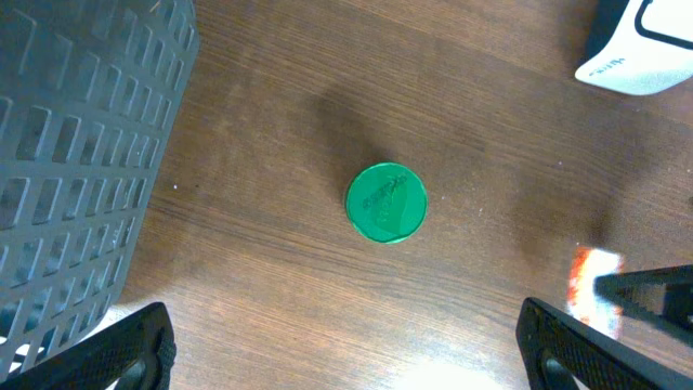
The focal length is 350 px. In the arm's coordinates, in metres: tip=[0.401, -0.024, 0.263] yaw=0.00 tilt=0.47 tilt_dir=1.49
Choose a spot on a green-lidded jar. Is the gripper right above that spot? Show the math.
Green-lidded jar: pixel (386, 200)
Spot straight below the gripper: (336, 231)
Offset right in the picture ≈ 0.039 m
Offset up in the picture ≈ 0.032 m
Picture right, in the arm's axes = (cos(yaw), sin(yaw)) = (cos(0.00), sin(0.00)) = (1.000, 0.000)
Picture up, in the arm's axes = (-sin(yaw), cos(yaw)) = (0.000, 1.000)
Move = offset right × picture right + offset up × picture up = 0.039 × (1.000, 0.000) + 0.032 × (0.000, 1.000) = (0.039, 0.032) m
New position = tip + move = (0.401, -0.024) + (0.039, 0.032) = (0.440, 0.008) m
Length of the move = √(0.039² + 0.032²) = 0.050 m
Lined up (within 0.02 m)? 0.050 ≥ 0.02, so no
